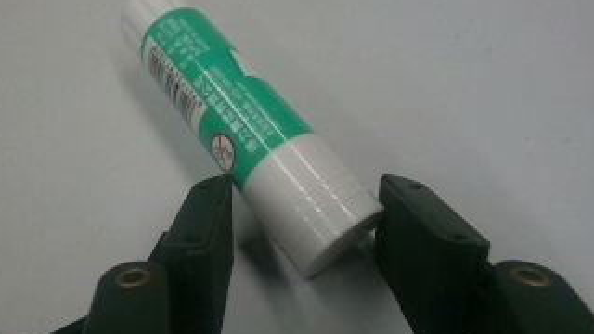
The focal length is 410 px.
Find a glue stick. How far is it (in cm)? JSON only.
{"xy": [244, 149], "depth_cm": 8.7}
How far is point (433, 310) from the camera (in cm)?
7.1
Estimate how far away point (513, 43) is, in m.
0.146
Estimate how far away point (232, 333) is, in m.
0.099
